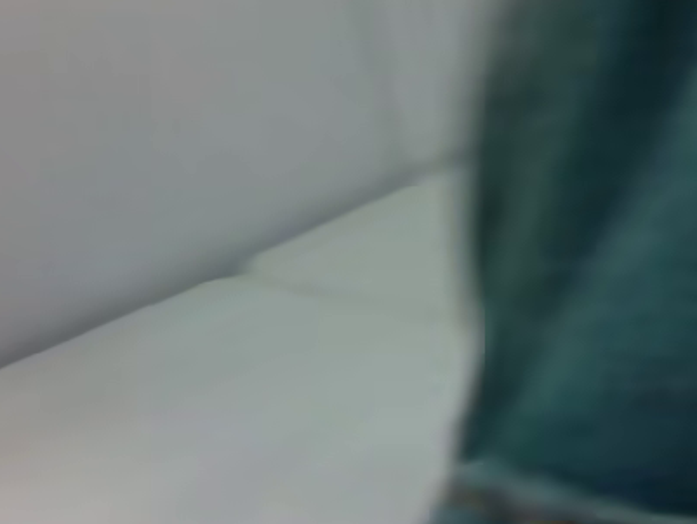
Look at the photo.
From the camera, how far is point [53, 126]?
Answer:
about 0.650 m
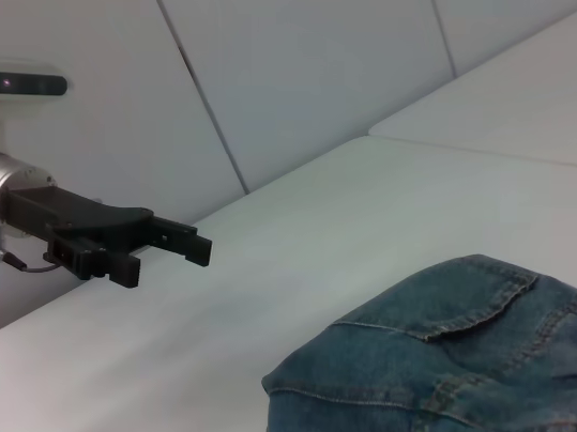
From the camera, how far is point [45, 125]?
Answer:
about 0.847 m
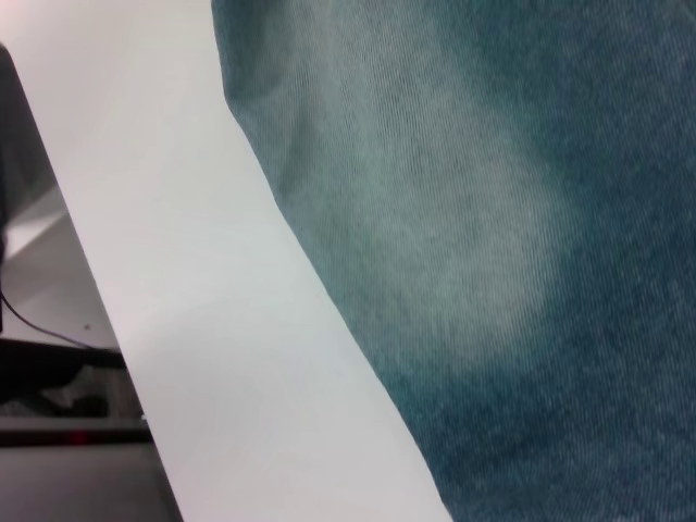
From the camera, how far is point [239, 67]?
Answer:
about 0.288 m
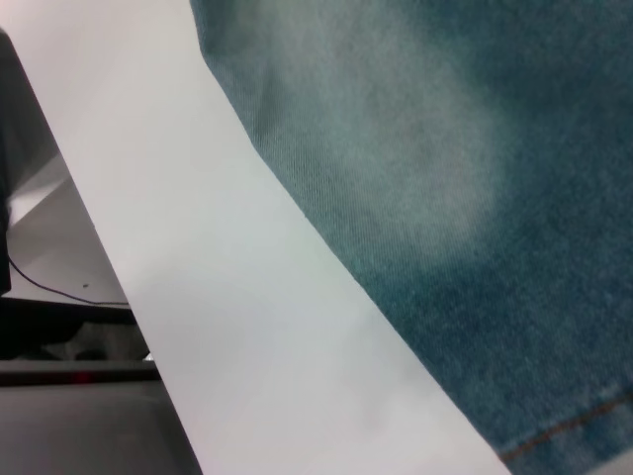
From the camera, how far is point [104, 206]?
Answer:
about 0.336 m
